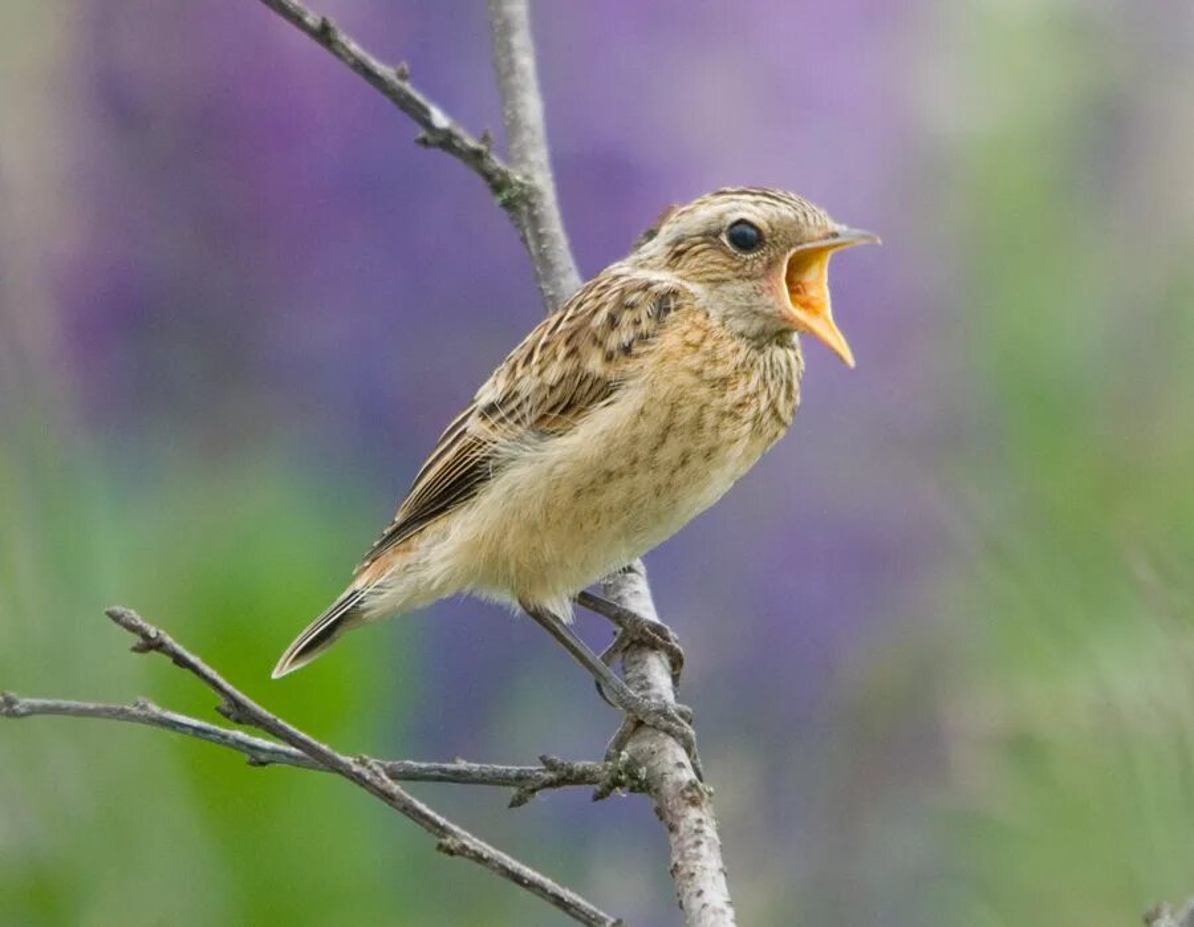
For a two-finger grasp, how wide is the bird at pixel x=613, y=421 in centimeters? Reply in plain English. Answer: Looks like 4 centimetres.
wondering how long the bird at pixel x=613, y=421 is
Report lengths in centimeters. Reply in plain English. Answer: 11 centimetres end to end.
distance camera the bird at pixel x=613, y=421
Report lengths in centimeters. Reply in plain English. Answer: Estimated at 33 centimetres.
